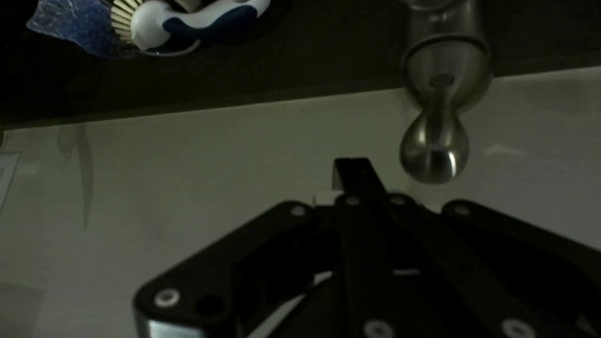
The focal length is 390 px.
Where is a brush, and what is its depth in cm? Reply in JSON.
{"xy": [145, 21], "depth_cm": 37.2}
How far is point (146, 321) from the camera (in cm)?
7.9
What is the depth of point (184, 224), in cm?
40.0
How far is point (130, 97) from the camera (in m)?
0.47
